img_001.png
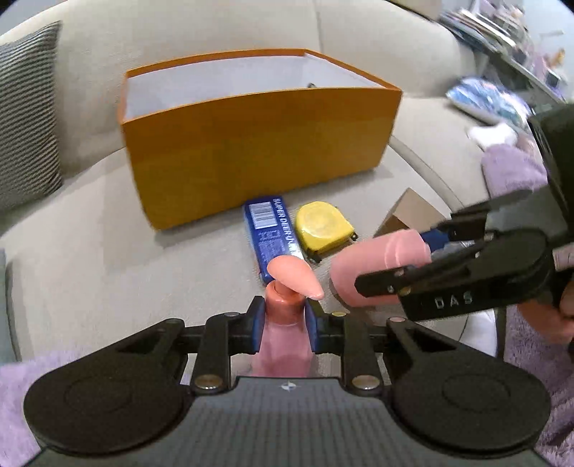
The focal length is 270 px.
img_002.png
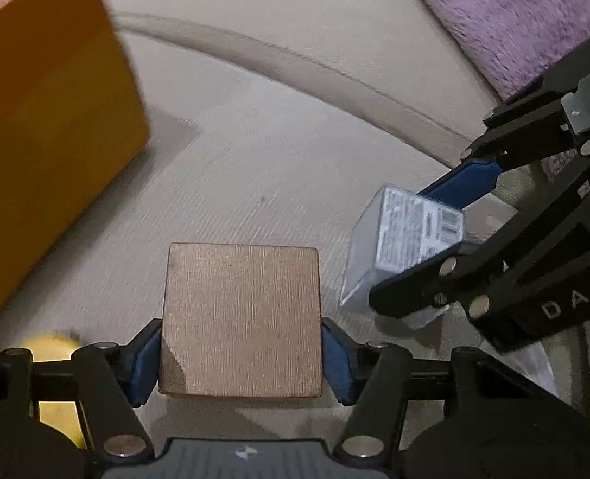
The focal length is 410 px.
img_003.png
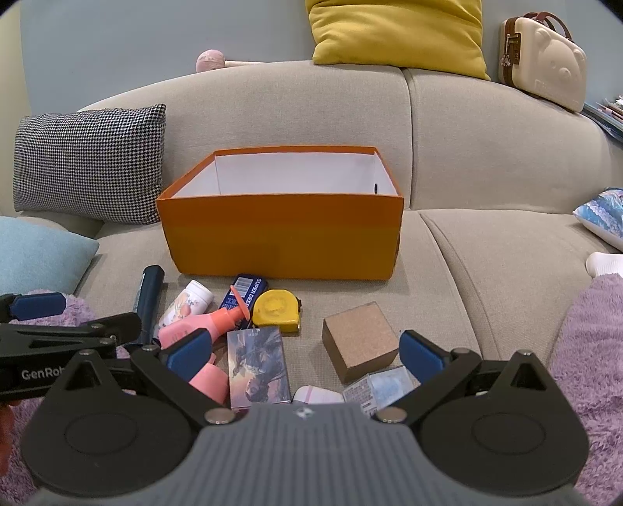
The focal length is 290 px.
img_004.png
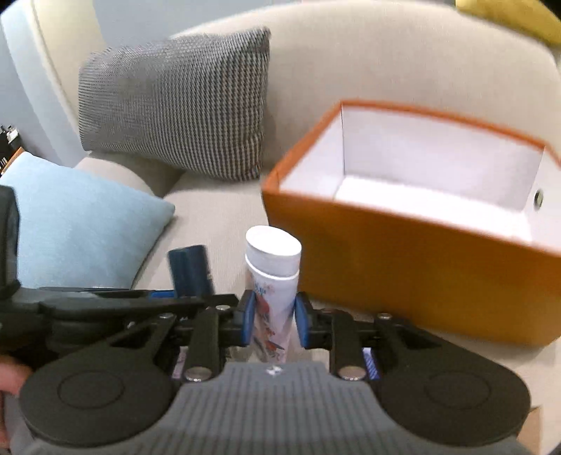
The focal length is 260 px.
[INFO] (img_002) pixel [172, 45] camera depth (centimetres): 28.1
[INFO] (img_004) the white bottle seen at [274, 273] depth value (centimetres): 11.9
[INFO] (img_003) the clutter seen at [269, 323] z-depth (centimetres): 31.2
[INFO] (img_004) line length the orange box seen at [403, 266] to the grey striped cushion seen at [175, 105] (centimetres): 38.2
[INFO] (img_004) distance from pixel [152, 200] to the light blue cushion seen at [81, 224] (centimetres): 11.1
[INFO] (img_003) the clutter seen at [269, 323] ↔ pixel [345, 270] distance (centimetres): 11.5
